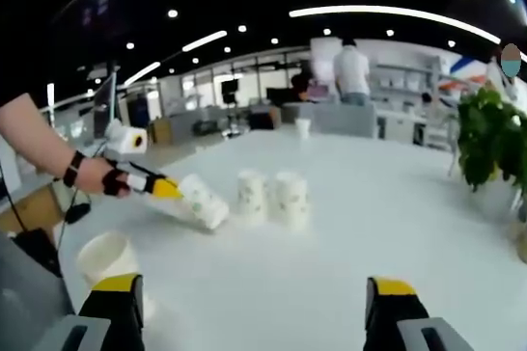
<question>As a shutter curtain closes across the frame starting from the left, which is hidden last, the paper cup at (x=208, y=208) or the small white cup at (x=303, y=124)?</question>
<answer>the small white cup</answer>
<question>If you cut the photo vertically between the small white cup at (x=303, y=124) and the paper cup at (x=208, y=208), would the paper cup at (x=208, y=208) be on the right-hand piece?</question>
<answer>no</answer>
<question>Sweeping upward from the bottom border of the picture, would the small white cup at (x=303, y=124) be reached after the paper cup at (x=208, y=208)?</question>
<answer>yes</answer>
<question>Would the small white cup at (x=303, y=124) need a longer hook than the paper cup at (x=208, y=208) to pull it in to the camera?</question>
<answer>yes</answer>
